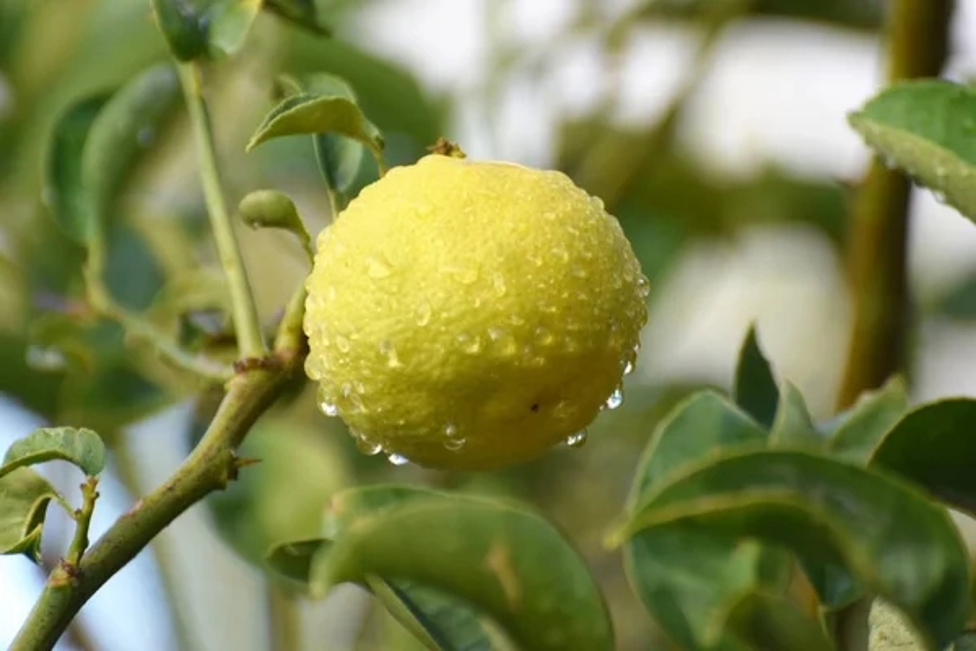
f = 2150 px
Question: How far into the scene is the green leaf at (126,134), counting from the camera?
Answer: 52.9 cm

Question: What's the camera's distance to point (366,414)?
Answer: 39.2 cm

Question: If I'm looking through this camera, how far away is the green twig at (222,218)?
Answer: 42.2 cm

